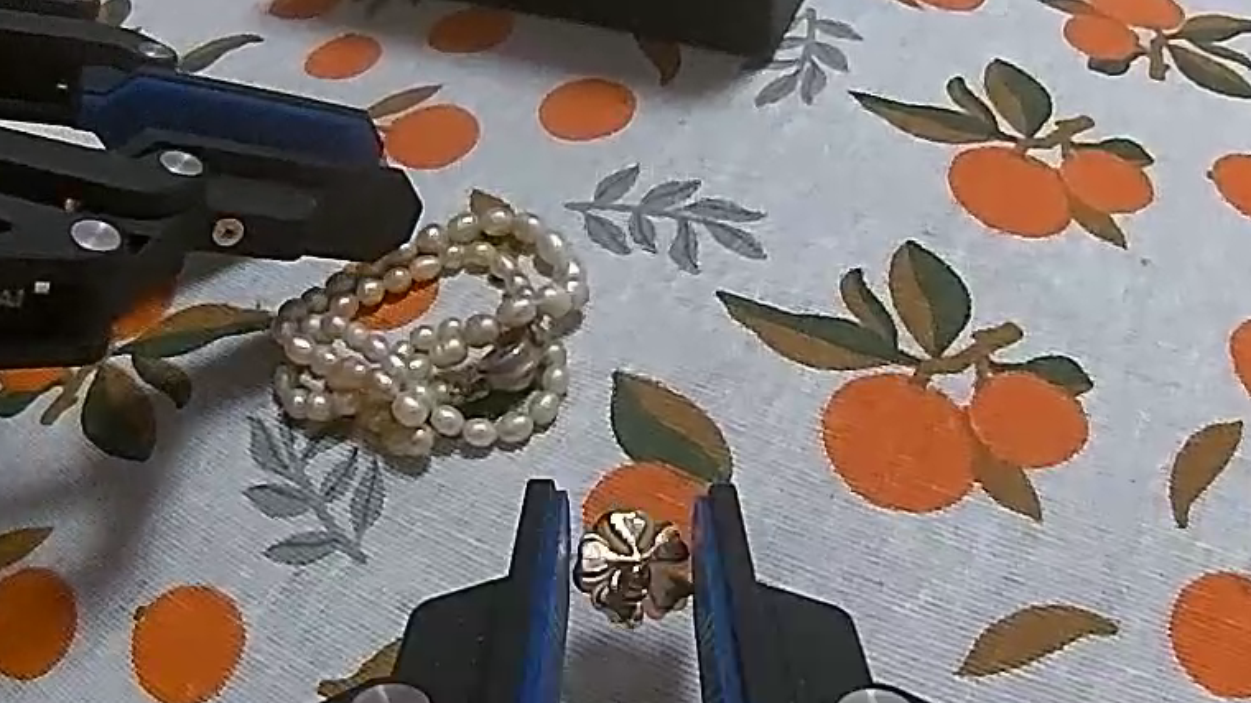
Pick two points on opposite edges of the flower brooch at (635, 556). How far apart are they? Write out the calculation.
True size ≈ 1.5 cm
Opposite edges: (620, 622), (646, 512)
Size in the image = √((646 - 620)² + (622 - 512)²) = 113 px
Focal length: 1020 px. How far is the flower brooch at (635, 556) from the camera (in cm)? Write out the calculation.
Depth = focal length × true size / size in the image = 1020 × 1.5 / 113 = 13.5 cm
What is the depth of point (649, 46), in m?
0.23
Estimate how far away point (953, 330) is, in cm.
17.3
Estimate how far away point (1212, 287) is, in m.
0.17
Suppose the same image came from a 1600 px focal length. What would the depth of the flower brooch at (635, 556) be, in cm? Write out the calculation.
Depth = focal length × true size / size in the image = 1600 × 1.5 / 113 = 21.2 cm
